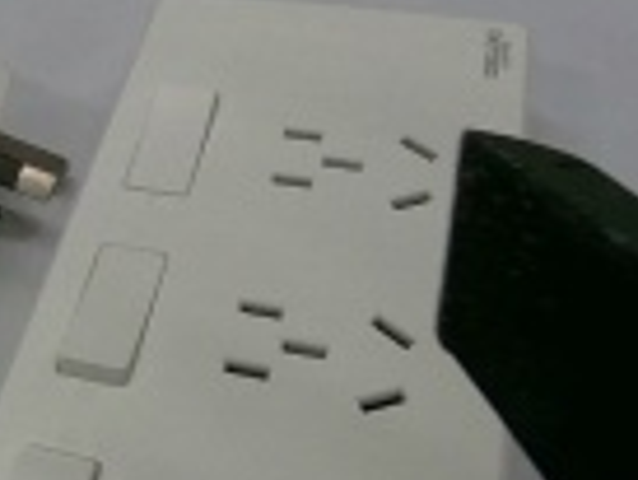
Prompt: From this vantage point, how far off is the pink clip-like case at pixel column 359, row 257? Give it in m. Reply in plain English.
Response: I can't spot any pink clip-like case.

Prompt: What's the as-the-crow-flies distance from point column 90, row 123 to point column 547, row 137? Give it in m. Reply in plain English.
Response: approx 0.108 m

